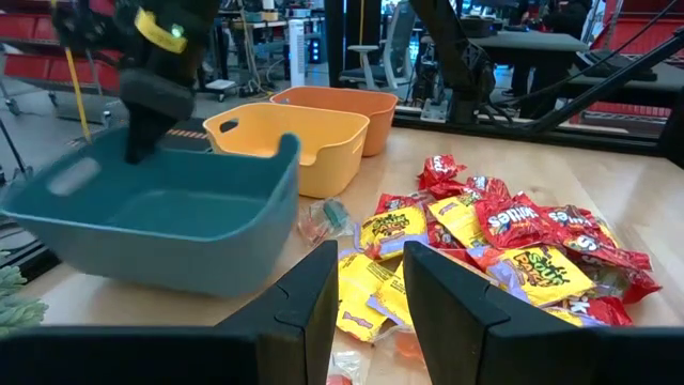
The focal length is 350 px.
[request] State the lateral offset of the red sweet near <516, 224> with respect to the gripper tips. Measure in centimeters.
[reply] 14.6 centimeters to the right
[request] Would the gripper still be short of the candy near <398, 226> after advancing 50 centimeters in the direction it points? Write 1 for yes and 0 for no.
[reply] 0
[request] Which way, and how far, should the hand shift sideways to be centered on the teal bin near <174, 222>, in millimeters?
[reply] 188 millimeters to the left
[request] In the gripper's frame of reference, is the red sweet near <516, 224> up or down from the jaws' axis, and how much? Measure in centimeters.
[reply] 7.6 centimeters down
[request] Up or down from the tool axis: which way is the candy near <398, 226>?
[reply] down
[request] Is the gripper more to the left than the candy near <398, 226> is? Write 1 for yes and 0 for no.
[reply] 1
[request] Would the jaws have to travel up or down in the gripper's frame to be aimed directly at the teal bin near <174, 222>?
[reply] down
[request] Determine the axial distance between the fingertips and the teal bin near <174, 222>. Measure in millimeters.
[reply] about 231 millimeters
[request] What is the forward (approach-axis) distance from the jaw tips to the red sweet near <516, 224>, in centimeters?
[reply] about 19.1 centimeters
